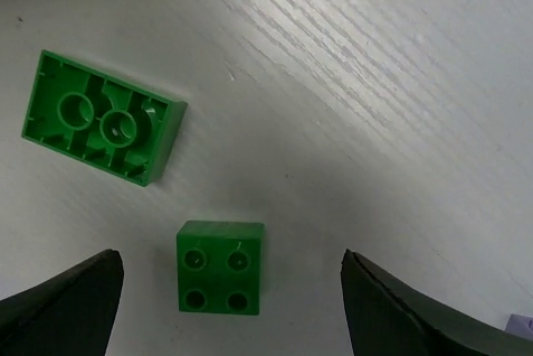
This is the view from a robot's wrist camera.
Starting a slow downward pan at the top of the picture, which would a viewer see before the other: the longer green brick @ (x=103, y=129) or the small green brick @ (x=219, y=268)?
[A] the small green brick
[B] the longer green brick
[B]
If this photo were flipped top-to-bottom, would the small green brick @ (x=219, y=268) appear to the left or right of the longer green brick @ (x=103, y=129)?
[A] left
[B] right
[B]
If the image were flipped only top to bottom, which side of the longer green brick @ (x=103, y=129) would the small green brick @ (x=219, y=268) be on, left or right?
[A] left
[B] right
[B]
